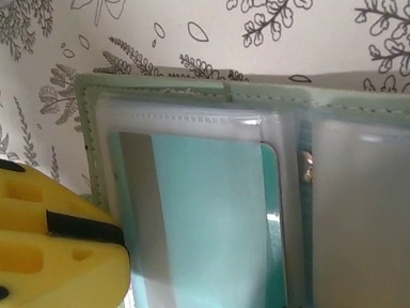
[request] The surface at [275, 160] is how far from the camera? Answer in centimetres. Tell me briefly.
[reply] Close to 8.2 centimeters.
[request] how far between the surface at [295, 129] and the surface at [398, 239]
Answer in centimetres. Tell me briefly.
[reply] I get 2.8 centimeters.
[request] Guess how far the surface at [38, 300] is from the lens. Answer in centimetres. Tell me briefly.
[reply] The depth is 8.8 centimeters.
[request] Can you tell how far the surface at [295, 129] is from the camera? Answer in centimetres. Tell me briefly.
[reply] I'd estimate 8.0 centimeters.
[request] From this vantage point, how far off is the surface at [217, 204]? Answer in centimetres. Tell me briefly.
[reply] The camera is 9.7 centimeters from the surface at [217, 204].
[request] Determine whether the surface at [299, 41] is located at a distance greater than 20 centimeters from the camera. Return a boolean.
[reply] false
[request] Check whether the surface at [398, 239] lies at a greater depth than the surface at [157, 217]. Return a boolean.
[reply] false
